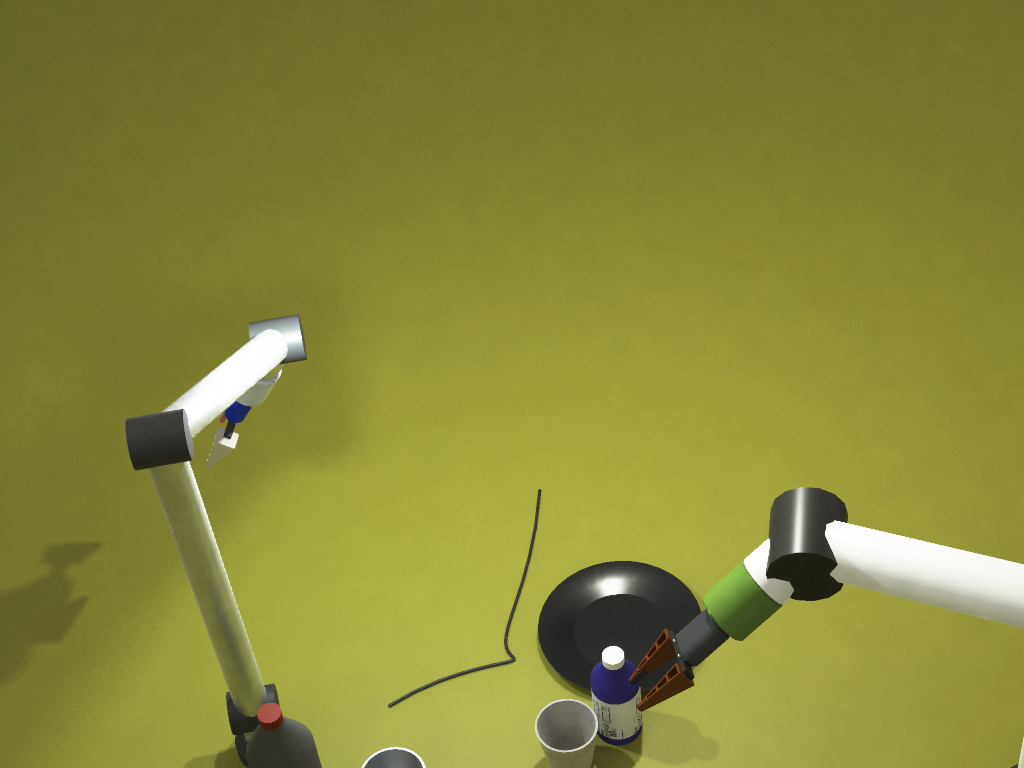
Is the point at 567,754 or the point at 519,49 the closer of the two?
the point at 567,754

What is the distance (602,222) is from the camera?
3.46 meters

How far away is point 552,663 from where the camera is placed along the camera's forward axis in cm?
278.0

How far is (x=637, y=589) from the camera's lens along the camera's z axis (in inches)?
113.09

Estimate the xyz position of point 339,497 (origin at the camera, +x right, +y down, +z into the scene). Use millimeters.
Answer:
(-271, 179, 3059)

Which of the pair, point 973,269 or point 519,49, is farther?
point 519,49

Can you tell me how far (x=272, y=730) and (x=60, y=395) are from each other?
1061mm

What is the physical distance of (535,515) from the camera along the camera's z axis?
2.99 metres

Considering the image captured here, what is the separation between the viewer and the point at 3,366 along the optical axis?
3.33 meters

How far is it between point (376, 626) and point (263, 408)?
50.6 cm

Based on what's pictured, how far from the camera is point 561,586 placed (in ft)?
9.43

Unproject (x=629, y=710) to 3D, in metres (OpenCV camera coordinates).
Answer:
(0.160, 0.444, 2.643)

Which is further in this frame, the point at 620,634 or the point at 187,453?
the point at 620,634

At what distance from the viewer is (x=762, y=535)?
115.42 inches

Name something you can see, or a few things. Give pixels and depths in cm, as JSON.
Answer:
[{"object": "bottle", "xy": [616, 698], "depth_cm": 261.5}, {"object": "cup", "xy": [567, 733], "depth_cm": 269.1}]

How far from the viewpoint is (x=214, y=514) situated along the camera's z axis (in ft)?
10.03

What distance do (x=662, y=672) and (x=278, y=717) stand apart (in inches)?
24.24

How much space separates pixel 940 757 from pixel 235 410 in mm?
1066
